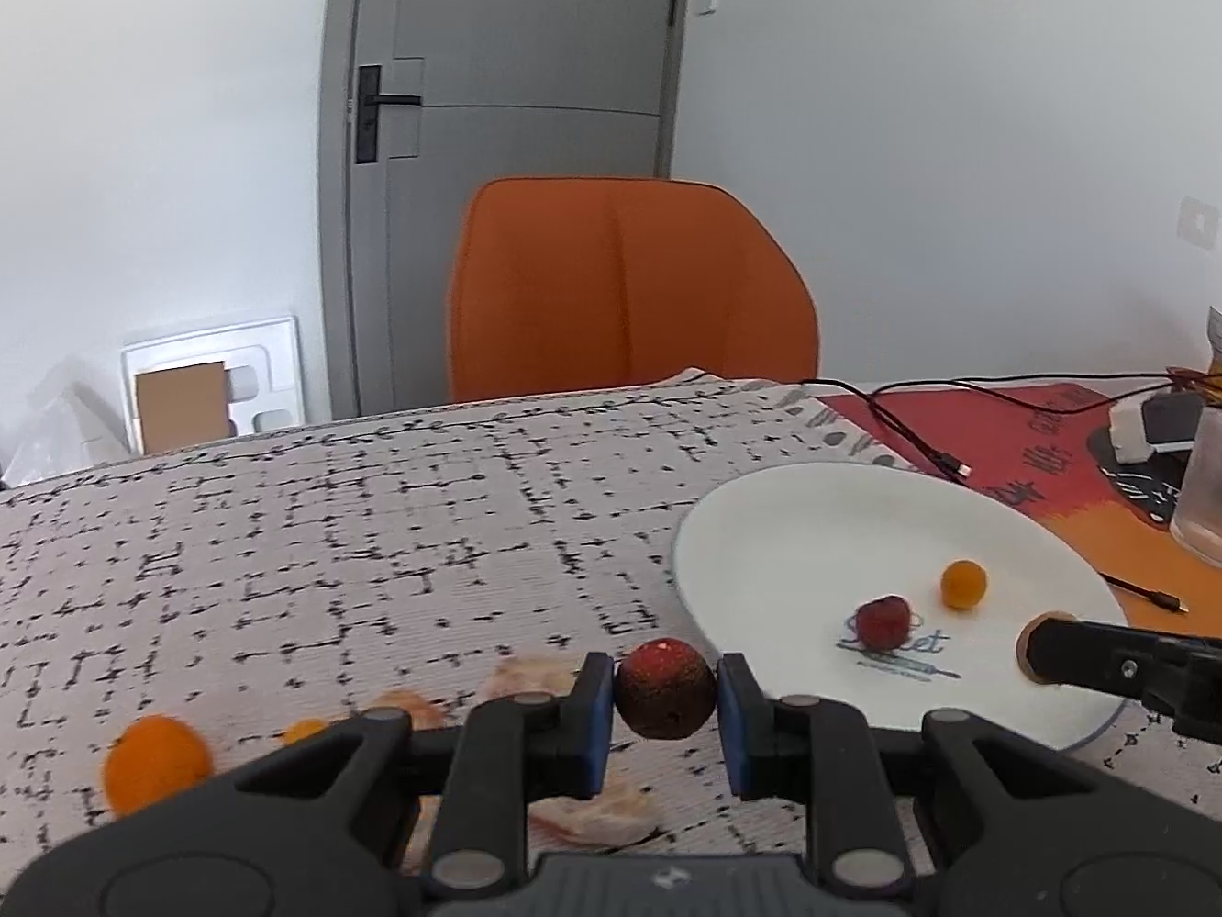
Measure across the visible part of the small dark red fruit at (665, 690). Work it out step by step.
Actual span ~ 2.2 cm
Opposite edges: (665, 638), (665, 739)
Span in the image = 739 - 638 = 101 px
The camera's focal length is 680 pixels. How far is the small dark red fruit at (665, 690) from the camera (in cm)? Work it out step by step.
Depth = focal length * actual span / span in the image = 680 * 2.2 / 101 = 14.8 cm
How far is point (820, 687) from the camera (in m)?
0.256
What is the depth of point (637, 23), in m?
1.405
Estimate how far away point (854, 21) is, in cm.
96.9
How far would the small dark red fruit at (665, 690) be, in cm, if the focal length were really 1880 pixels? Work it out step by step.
Depth = focal length * actual span / span in the image = 1880 * 2.2 / 101 = 41.0 cm
